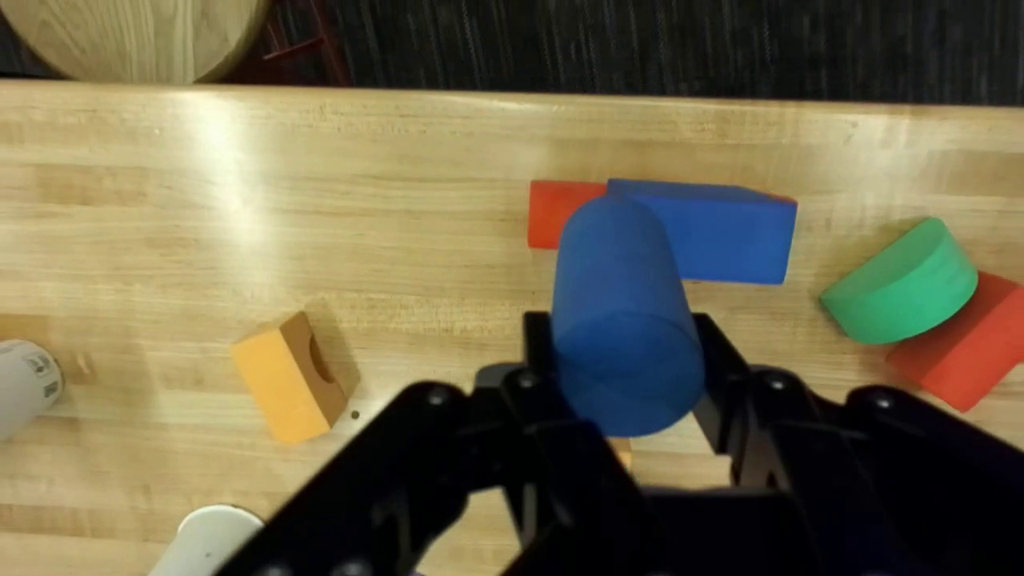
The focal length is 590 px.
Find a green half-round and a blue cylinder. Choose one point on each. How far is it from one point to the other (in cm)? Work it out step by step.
Green half-round: at (901, 294), depth: about 33.5 cm
Blue cylinder: at (627, 342), depth: about 14.2 cm
Gap across the image: about 19.4 cm
Depth gap = 33.5 - 14.2 = 19.3 cm
Distance = sqrt(gap across the image^2 + depth gap^2) = sqrt(19.4^2 + 19.3^2) = 27.4 cm
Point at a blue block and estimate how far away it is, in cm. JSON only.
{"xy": [726, 222], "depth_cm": 25.7}
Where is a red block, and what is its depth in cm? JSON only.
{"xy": [962, 357], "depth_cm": 34.2}
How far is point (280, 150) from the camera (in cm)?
37.5
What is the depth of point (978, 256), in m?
0.36
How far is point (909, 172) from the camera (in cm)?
35.4
